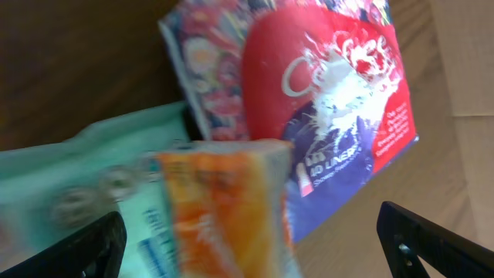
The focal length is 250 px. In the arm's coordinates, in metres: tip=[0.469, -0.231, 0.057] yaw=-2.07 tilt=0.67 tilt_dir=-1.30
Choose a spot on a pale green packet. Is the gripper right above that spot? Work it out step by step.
Pale green packet: pixel (65, 178)
Spot straight below the gripper: (244, 229)
Offset right in the picture ≈ -0.061 m
Offset up in the picture ≈ 0.018 m
Picture right, in the arm's axes = (cos(yaw), sin(yaw)) = (cos(-2.07), sin(-2.07)) = (-0.479, -0.878)
Picture up, in the arm's axes = (-sin(yaw), cos(yaw)) = (0.878, -0.479)
Move = offset right × picture right + offset up × picture up = -0.061 × (-0.479, -0.878) + 0.018 × (0.878, -0.479) = (0.045, 0.045) m
New position = tip + move = (0.469, -0.231) + (0.045, 0.045) = (0.514, -0.186) m
Length of the move = √(0.045² + 0.045²) = 0.064 m
Lined up (within 0.02 m)? 0.064 ≥ 0.02, so no
